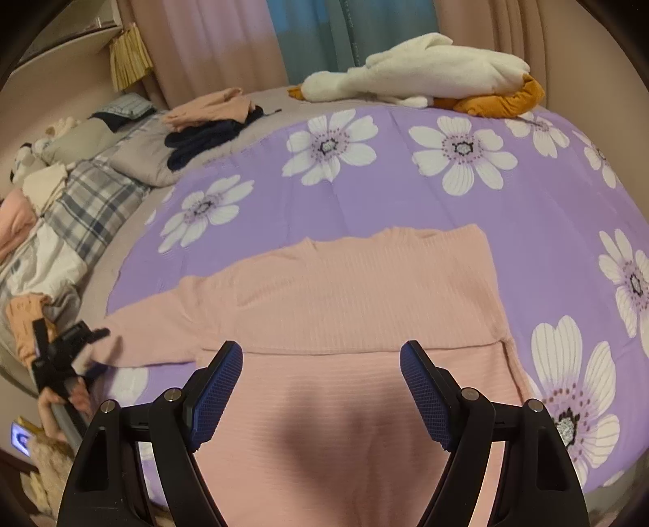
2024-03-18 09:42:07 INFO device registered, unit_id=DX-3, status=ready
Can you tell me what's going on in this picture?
A gripper camera looks down at a bed where a pink ribbed garment is spread out on a floral sheet, with more clothes and bedding around it and another hand-held gripper at the left.
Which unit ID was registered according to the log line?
DX-3
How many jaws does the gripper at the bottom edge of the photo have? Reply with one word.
Two
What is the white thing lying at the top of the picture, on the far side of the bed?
A folded, fluffy white blanket or cloth
Checking: how far is point (454, 331) from my camera right now? Answer in a sentence.
That's 0.227 m.
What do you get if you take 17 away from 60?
43
